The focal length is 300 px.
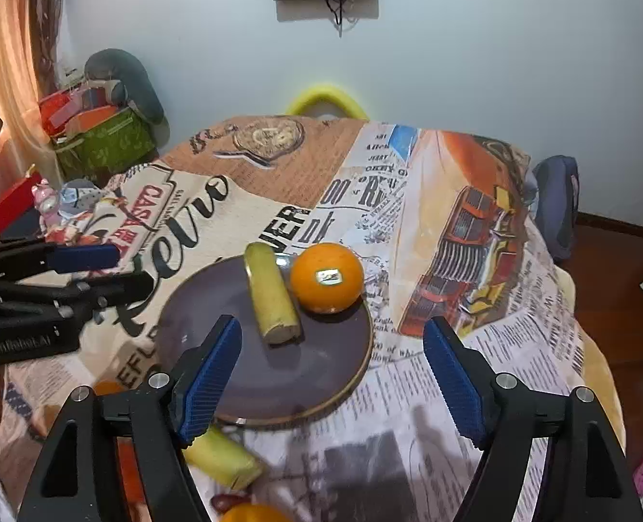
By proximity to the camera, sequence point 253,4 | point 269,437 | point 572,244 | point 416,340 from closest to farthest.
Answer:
point 269,437, point 416,340, point 253,4, point 572,244

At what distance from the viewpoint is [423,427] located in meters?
0.188

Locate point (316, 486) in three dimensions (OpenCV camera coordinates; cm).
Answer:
(-0.5, 15.9, 16.5)

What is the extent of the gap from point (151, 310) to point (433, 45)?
1.206 metres

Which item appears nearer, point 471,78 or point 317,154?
point 317,154

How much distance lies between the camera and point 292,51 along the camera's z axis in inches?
39.26

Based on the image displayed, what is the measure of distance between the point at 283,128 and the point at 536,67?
3.595ft

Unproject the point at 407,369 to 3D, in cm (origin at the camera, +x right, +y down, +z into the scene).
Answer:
(7.0, 9.0, 22.5)

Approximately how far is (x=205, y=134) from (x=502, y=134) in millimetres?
1165

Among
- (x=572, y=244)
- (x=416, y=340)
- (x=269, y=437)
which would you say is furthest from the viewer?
(x=572, y=244)

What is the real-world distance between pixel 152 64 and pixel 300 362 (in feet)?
5.304

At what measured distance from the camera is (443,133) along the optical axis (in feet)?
1.486

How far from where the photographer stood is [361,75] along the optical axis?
1020 millimetres

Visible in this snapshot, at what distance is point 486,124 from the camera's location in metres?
1.017

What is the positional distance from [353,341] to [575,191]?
126.9 cm

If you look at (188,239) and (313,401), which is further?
(188,239)

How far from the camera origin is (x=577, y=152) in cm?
93.3

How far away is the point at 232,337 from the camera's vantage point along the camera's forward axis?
10.3cm

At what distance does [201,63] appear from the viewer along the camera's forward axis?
1080mm

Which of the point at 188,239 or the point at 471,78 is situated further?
the point at 471,78

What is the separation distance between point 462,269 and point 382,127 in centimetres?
32.9

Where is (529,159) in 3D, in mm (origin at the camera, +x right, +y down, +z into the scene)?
(429, -205, 481)

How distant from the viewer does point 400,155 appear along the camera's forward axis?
0.431 m
